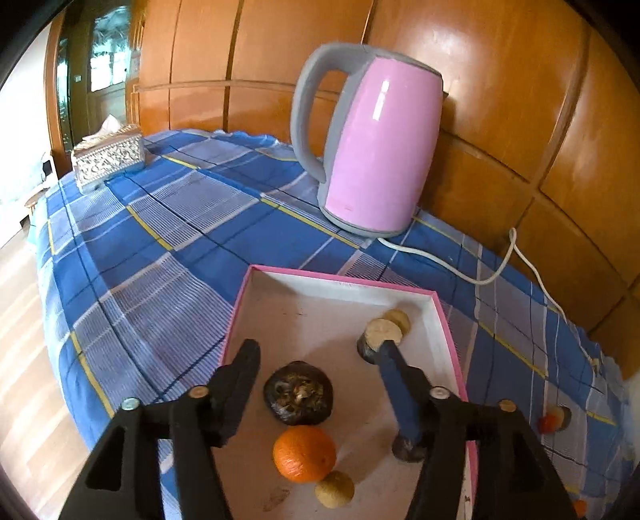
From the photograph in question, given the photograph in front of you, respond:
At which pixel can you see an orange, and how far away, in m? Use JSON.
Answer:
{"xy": [304, 453], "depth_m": 0.111}

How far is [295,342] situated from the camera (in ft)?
0.653

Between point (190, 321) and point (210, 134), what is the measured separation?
0.600 m

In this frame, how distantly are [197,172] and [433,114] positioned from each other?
398mm

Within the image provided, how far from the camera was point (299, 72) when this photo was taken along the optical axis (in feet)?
1.294

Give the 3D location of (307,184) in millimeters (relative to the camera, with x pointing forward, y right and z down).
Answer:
(395, -17, -160)

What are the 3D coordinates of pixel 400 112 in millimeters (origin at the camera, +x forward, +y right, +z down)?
(209, 88, -179)

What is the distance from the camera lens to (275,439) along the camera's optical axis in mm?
142

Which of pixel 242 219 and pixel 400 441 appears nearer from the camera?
pixel 400 441

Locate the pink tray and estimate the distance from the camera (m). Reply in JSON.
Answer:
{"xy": [423, 327], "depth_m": 0.230}

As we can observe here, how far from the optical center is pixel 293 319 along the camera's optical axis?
21.4cm

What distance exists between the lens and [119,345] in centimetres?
15.7

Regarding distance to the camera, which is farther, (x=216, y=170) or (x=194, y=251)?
(x=216, y=170)

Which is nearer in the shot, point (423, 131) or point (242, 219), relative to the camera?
point (423, 131)

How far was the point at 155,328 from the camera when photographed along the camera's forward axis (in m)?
0.179

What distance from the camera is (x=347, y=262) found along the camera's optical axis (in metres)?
0.281

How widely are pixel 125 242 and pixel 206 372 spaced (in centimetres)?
21.7

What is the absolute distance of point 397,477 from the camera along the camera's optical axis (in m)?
0.130
